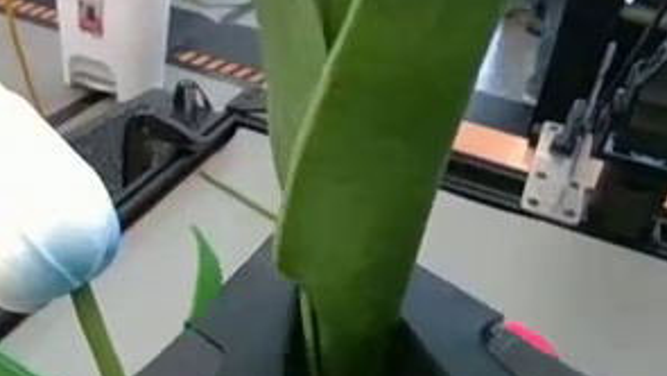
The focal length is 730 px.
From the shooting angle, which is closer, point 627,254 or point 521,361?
point 521,361

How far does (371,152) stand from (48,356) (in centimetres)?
43.3

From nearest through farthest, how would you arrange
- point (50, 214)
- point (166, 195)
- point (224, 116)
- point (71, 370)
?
point (50, 214)
point (71, 370)
point (166, 195)
point (224, 116)

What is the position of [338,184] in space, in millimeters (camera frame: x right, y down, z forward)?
(0, 0, 79)

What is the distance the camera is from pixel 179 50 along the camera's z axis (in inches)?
109.44

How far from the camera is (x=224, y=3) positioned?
3268 millimetres

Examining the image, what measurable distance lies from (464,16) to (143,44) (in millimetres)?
2409

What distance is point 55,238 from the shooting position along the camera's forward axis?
0.13 m

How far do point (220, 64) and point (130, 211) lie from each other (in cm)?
221.9

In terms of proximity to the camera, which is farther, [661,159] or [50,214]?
[661,159]

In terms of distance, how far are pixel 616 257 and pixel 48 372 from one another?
0.45 metres

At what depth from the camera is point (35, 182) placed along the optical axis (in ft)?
0.44

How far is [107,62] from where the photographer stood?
2.33 metres

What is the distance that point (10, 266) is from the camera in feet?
0.43

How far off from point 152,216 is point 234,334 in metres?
0.53

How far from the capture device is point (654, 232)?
652 millimetres

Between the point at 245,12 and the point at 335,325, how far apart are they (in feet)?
10.61

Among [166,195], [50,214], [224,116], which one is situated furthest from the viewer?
[224,116]

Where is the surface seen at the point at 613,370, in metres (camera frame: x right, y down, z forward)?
(0.188, 0.123, 0.525)

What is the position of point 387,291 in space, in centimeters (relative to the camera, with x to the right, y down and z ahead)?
(0.6, 1.1, 8.2)

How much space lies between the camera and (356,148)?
7.7 cm

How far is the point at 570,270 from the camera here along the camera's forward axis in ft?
1.99

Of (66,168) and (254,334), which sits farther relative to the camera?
(66,168)
